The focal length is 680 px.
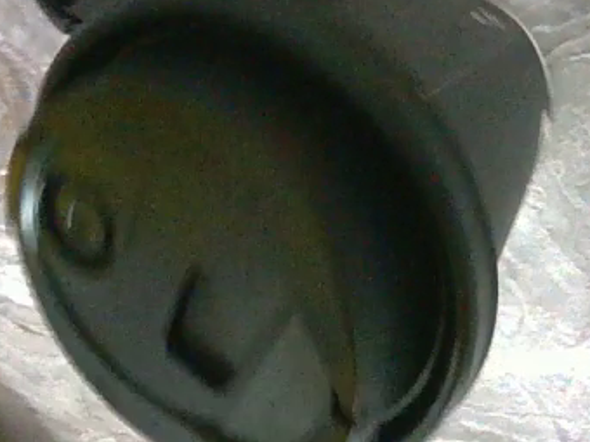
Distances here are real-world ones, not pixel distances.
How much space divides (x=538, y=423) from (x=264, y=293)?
15.4 centimetres

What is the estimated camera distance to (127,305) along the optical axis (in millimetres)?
114

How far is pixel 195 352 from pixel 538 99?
0.410 ft

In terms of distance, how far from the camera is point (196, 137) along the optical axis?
3.83 inches

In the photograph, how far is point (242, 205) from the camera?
0.316 feet

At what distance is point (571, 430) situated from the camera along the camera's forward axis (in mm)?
211

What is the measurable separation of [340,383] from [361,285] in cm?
1.4

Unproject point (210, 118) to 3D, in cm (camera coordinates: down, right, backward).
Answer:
(-1.4, -1.2, -9.6)

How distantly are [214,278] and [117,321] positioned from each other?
0.026 meters

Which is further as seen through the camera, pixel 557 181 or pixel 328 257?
pixel 557 181

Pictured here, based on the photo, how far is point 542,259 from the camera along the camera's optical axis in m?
0.201

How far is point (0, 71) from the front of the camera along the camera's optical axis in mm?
304

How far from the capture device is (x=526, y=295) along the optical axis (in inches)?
8.11

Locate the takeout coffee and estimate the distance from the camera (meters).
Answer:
(245, 234), 0.097 meters

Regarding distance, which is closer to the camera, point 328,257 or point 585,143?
point 328,257

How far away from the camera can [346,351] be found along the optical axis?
0.094 m

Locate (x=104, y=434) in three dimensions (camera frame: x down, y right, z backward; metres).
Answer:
(0.113, -0.101, -0.348)

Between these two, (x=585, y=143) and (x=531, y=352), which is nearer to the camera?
(x=585, y=143)
